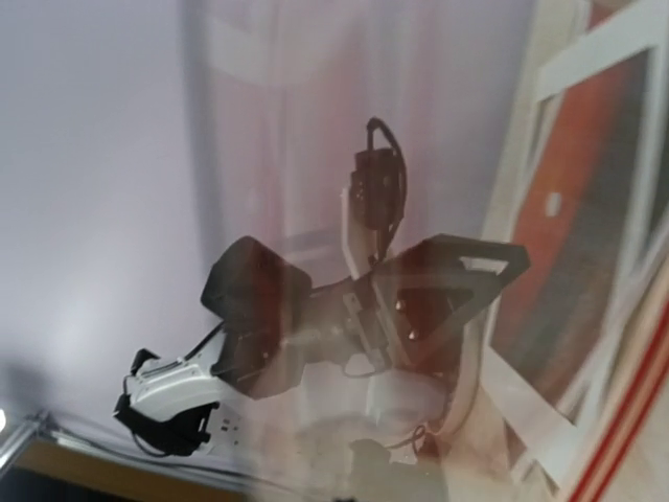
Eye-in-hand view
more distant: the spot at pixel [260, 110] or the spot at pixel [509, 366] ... the spot at pixel [260, 110]
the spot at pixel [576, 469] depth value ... 36.6 centimetres
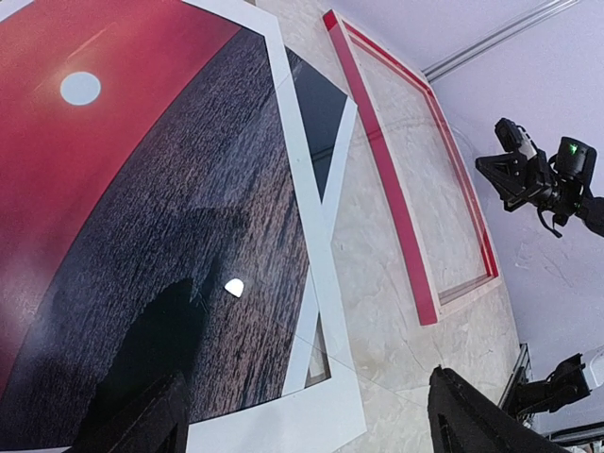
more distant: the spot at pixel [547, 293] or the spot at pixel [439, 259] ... the spot at pixel [547, 293]
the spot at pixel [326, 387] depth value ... 20.0 centimetres
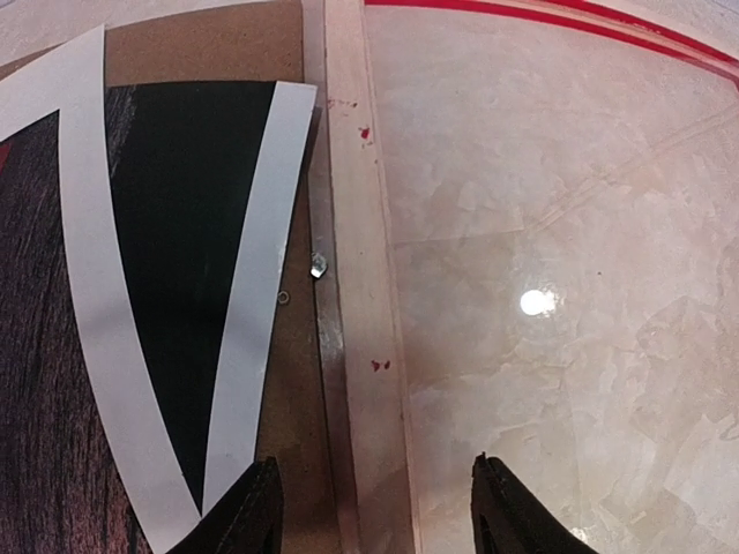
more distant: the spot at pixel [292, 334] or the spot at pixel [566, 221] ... the spot at pixel [566, 221]
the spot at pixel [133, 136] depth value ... 14.0 centimetres
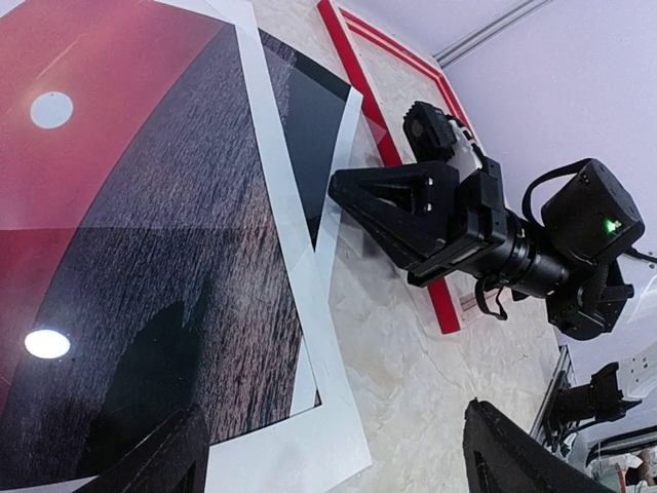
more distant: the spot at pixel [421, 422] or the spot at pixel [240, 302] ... the spot at pixel [421, 422]
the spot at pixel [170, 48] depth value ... 21.2 centimetres
